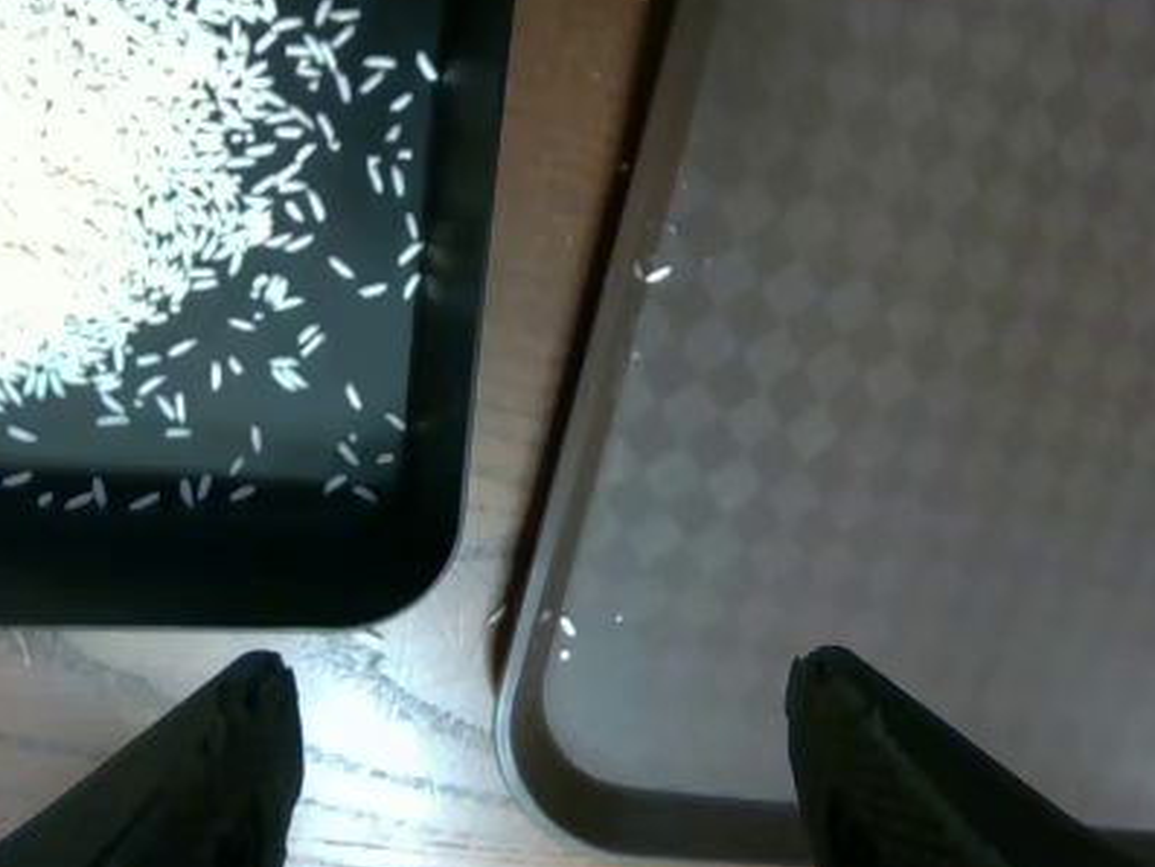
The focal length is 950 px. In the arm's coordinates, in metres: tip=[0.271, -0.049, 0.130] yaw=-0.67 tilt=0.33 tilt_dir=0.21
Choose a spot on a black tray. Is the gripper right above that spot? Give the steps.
Black tray: at (973, 388)
Going straight down, the gripper lands at: (409, 392)
Error right in the picture: about 0.153 m
Error up in the picture: about -0.005 m
Picture right, in the arm's axes = (cos(yaw), sin(yaw)) = (cos(-0.67), sin(-0.67)) = (0.784, -0.621)
Picture up, in the arm's axes = (-sin(yaw), cos(yaw)) = (0.621, 0.784)
Move = error right * picture right + error up * picture up = 0.153 * (0.784, -0.621) + (-0.005) * (0.621, 0.784) = (0.117, -0.099) m
New position = tip + move = (0.271, -0.049) + (0.117, -0.099) = (0.388, -0.148) m
Distance to move = sqrt(0.117^2 + (-0.099)^2) = 0.153 m
Lined up (within 0.02 m)? 0.153 >= 0.02, so no
